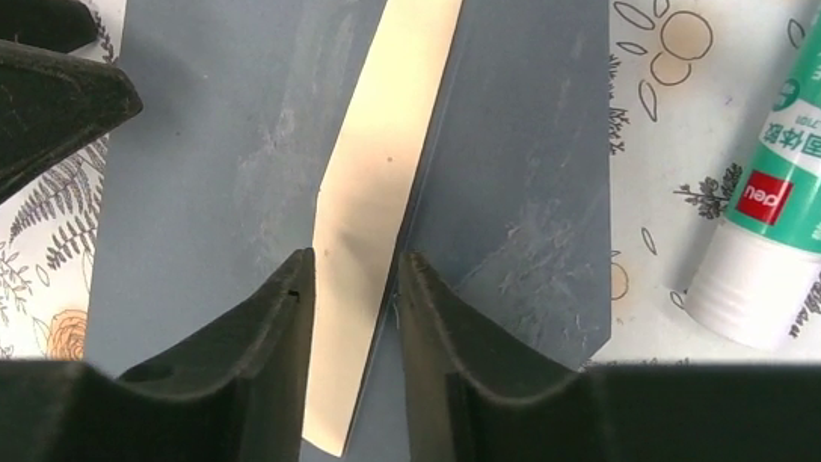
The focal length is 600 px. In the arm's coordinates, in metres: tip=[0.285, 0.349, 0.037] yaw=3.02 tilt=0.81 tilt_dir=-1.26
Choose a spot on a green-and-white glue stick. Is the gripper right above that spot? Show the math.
Green-and-white glue stick: pixel (777, 231)
Spot straight below the gripper: (385, 244)
Gap right in the picture ≈ 0.089 m
Gap up in the picture ≈ 0.016 m
Picture right, in the arm's axes = (cos(yaw), sin(yaw)) = (cos(3.02), sin(3.02)) = (-0.993, 0.121)
Picture up, in the arm's axes = (-sin(yaw), cos(yaw)) = (-0.121, -0.993)
Move = gap right × picture right + gap up × picture up = 0.089 × (-0.993, 0.121) + 0.016 × (-0.121, -0.993) = (-0.090, -0.005) m
New position = tip + move = (0.285, 0.349) + (-0.090, -0.005) = (0.195, 0.344) m
Distance to move = √((-0.090)² + (-0.005)²) = 0.090 m
Lined up (within 0.02 m)? 0.090 ≥ 0.02, so no
